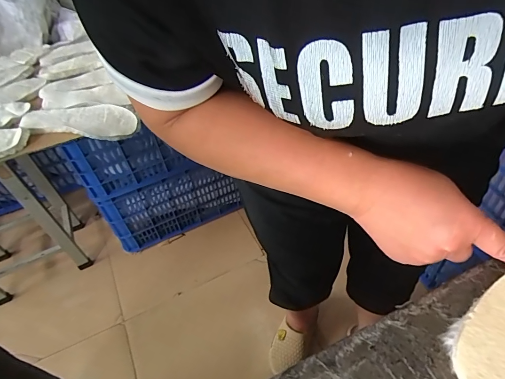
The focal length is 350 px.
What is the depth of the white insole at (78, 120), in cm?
78.4
